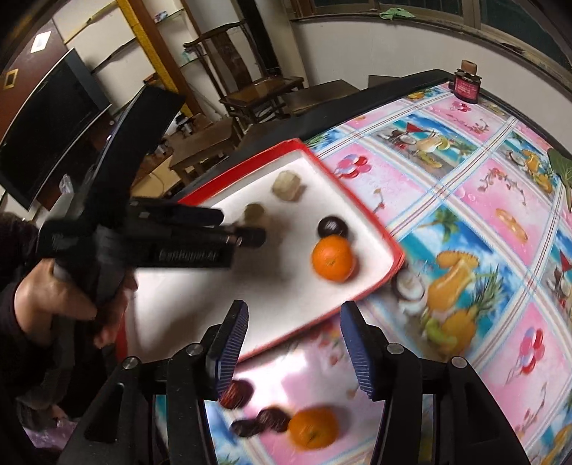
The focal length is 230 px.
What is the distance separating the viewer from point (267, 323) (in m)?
0.187

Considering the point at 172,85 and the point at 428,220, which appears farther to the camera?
the point at 172,85

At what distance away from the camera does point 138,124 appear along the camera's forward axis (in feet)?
0.302

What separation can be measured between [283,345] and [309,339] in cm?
2.3

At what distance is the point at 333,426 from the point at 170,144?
1857 mm

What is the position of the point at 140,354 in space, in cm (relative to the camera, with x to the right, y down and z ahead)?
(-17.3, 13.9, 19.9)

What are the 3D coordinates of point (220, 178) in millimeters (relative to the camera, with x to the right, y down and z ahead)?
(-82, -69, 276)

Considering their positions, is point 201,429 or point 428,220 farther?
point 428,220

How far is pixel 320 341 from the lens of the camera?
170mm

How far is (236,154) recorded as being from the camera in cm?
34.5

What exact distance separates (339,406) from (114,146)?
0.226 m

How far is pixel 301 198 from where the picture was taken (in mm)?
252

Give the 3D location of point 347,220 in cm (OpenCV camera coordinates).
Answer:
(6.1, -1.2, 22.0)

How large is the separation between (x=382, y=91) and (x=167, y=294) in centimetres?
49.6

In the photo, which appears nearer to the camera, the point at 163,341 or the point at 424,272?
the point at 424,272

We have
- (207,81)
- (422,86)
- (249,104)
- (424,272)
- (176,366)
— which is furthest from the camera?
(207,81)

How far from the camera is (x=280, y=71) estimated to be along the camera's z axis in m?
1.456

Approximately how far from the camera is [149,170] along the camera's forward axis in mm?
1427

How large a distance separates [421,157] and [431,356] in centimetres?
23.2

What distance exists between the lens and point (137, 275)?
10.45 inches

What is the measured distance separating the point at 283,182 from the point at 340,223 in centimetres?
8.2

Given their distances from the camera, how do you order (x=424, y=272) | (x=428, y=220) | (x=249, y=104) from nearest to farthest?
(x=424, y=272) → (x=428, y=220) → (x=249, y=104)

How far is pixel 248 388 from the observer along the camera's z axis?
160 mm
